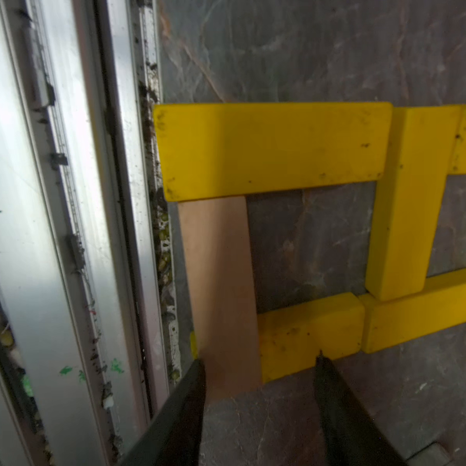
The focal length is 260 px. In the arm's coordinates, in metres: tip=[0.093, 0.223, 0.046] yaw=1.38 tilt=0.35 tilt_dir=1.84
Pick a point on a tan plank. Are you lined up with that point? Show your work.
Tan plank: pixel (220, 282)
Where the gripper would land: (245, 336)
Offset right in the image ≈ -0.010 m
Offset up in the image ≈ 0.026 m
Image right, in the arm's axes = (cos(yaw), sin(yaw)) = (cos(1.38), sin(1.38)) = (0.190, 0.982)
Image up, in the arm's axes = (-sin(yaw), cos(yaw)) = (-0.982, 0.190)
Move = offset right * image right + offset up * image up = -0.010 * (0.190, 0.982) + 0.026 * (-0.982, 0.190) = (-0.027, -0.005) m
Goal = tip + move = (0.093, 0.223) + (-0.027, -0.005) = (0.066, 0.218) m
Distance to move = sqrt((-0.027)^2 + (-0.005)^2) = 0.027 m
Lined up (within 0.02 m)? 0.027 >= 0.02, so no
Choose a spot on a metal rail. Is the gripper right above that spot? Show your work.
Metal rail: pixel (10, 201)
Where the gripper would land: (245, 336)
Offset right in the image ≈ -0.078 m
Offset up in the image ≈ 0.057 m
Image right, in the arm's axes = (cos(yaw), sin(yaw)) = (cos(1.38), sin(1.38)) = (0.190, 0.982)
Image up, in the arm's axes = (-sin(yaw), cos(yaw)) = (-0.982, 0.190)
Move = offset right * image right + offset up * image up = -0.078 * (0.190, 0.982) + 0.057 * (-0.982, 0.190) = (-0.071, -0.066) m
Goal = tip + move = (0.093, 0.223) + (-0.071, -0.066) = (0.022, 0.157) m
Distance to move = sqrt((-0.071)^2 + (-0.066)^2) = 0.097 m
Lined up (within 0.02 m)? 0.097 >= 0.02, so no
